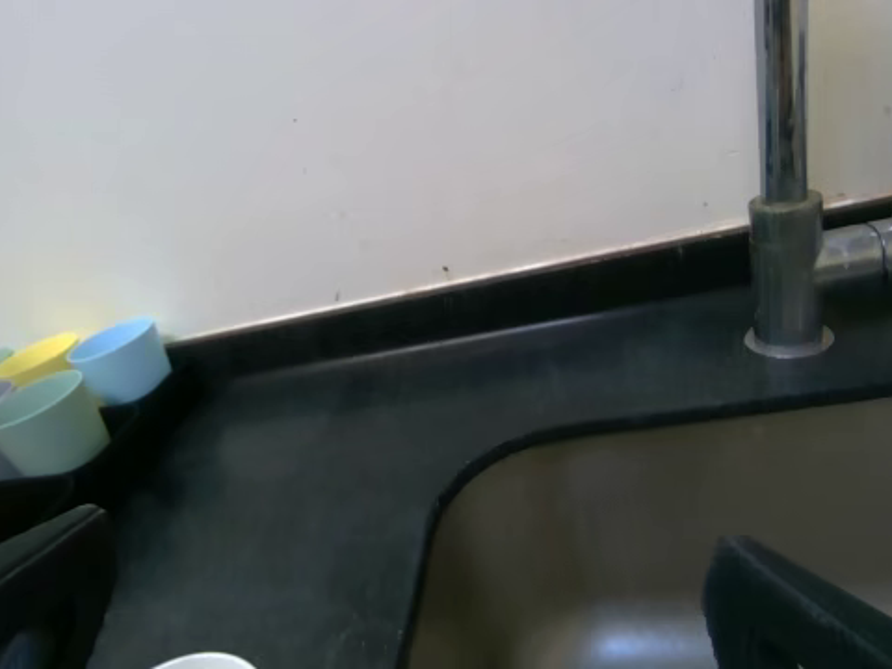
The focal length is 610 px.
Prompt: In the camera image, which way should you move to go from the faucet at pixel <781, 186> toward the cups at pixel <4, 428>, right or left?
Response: left

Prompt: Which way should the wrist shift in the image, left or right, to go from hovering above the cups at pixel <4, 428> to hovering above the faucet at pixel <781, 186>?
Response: right

